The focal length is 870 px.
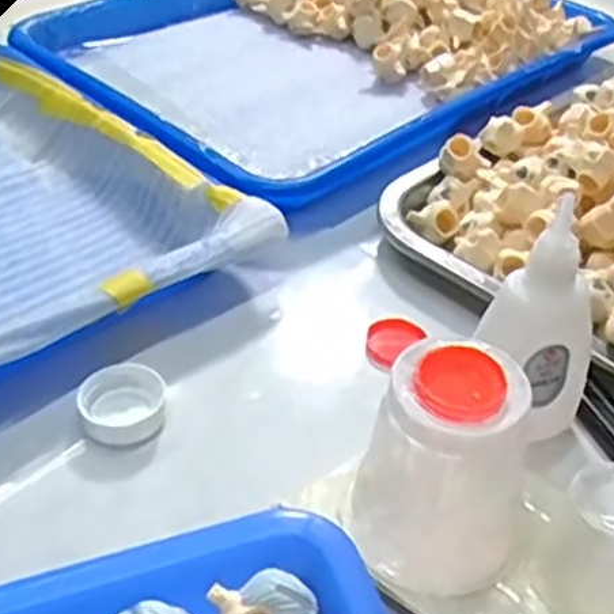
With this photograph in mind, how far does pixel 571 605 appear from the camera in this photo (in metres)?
0.257

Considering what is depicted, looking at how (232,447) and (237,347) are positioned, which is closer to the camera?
(232,447)

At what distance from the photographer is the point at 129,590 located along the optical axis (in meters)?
0.247

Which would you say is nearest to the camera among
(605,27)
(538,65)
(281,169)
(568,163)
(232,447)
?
(232,447)

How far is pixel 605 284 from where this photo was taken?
0.347 m

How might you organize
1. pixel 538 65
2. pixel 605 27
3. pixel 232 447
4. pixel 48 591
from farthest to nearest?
pixel 605 27 > pixel 538 65 > pixel 232 447 > pixel 48 591

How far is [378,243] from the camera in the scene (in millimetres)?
415

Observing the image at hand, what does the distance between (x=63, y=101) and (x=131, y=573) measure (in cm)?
28.2

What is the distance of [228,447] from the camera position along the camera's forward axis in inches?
12.35

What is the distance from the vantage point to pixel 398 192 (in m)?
0.417

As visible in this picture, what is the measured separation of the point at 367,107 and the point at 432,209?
4.80 inches

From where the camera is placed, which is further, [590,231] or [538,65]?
[538,65]

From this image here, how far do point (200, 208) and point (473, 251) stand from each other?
0.402 feet

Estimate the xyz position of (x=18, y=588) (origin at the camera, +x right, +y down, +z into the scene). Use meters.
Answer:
(-0.078, 0.076, 0.243)

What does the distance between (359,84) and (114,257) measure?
0.685ft

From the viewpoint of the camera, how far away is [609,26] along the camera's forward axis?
56.8 centimetres

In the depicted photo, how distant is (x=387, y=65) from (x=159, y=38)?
15.3cm

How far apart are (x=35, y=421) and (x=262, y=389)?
8.3 centimetres

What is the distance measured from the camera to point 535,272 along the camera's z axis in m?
0.282

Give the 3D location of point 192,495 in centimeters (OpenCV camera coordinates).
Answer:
(-3.8, 6.3, 29.6)

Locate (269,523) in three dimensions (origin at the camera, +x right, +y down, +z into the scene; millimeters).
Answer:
(-11, 63, 258)

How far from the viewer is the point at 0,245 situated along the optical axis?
39.5cm

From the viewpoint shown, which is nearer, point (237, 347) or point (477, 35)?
point (237, 347)
